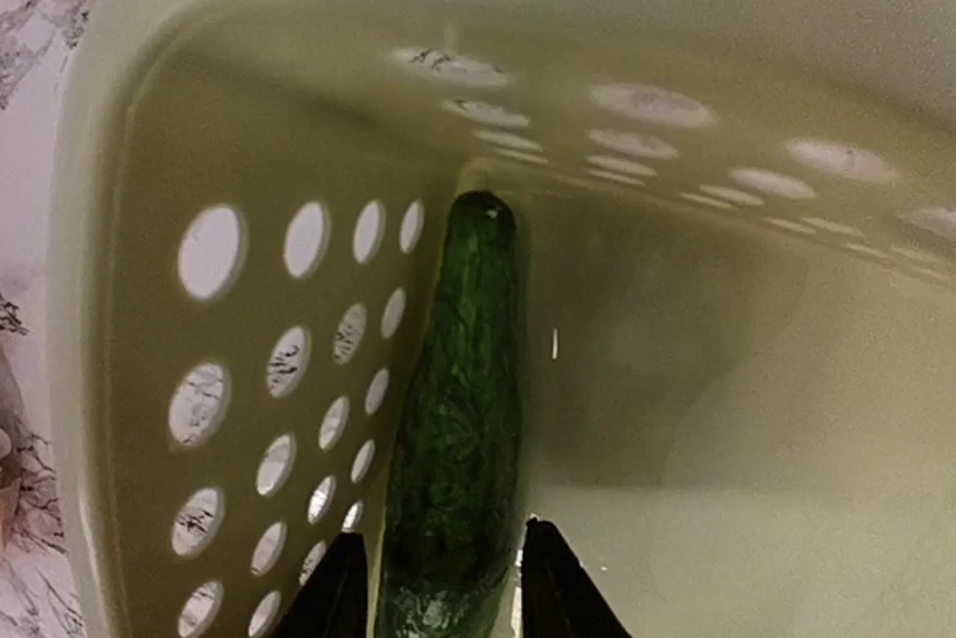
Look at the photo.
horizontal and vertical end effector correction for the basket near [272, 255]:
left: 19 mm; up: 63 mm
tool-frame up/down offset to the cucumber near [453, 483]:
up: 12 mm
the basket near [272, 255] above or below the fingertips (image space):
above
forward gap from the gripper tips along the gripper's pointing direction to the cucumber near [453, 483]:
8 mm
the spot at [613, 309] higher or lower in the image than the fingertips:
higher
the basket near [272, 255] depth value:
60 mm
